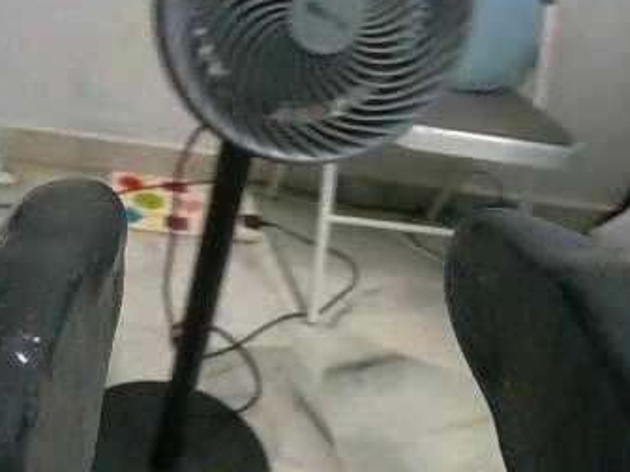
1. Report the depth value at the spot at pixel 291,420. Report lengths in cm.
117.7 cm
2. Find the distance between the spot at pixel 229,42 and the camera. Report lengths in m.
0.604 m
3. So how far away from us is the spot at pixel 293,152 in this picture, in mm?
647 mm
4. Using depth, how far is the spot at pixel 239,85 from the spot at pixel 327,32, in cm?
8.4 cm
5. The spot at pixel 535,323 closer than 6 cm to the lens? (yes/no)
no
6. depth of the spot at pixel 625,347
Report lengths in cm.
6.9 cm
